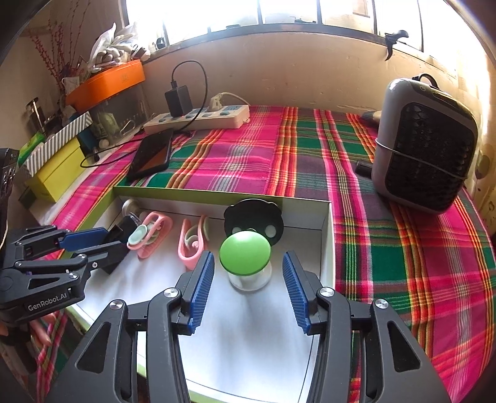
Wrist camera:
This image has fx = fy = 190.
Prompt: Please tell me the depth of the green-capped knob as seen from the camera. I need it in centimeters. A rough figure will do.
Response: 12 cm.

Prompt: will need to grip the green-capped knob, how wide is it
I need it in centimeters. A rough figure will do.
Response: Best guess: 3 cm.

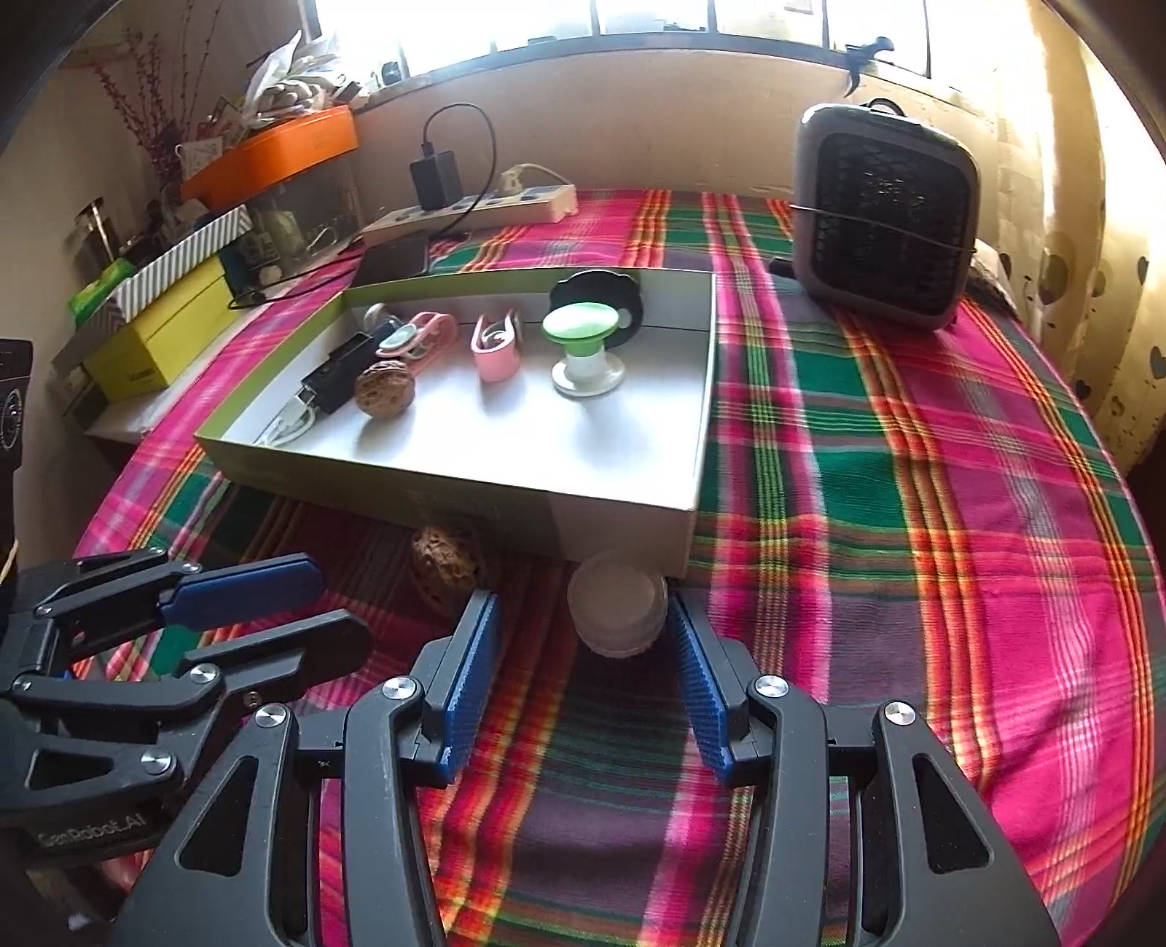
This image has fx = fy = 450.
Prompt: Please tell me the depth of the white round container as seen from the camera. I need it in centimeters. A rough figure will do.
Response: 11 cm.

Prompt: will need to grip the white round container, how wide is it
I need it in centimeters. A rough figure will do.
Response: Best guess: 3 cm.

